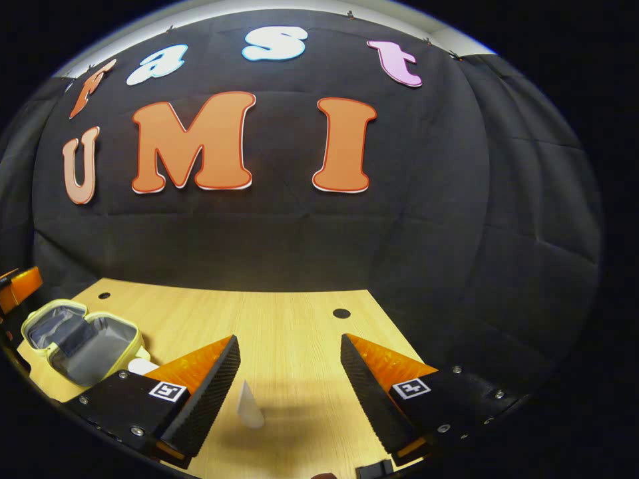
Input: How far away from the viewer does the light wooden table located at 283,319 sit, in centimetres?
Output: The camera is 55.7 cm from the light wooden table located at 283,319.
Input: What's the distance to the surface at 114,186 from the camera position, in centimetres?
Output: 40.4 cm from the camera.
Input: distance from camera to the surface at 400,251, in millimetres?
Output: That's 695 mm.
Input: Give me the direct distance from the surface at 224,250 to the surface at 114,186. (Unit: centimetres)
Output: Around 44.5 cm, point to point.
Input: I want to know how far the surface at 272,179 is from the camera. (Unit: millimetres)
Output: 523 mm from the camera.
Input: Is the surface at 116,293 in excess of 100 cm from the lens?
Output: No.
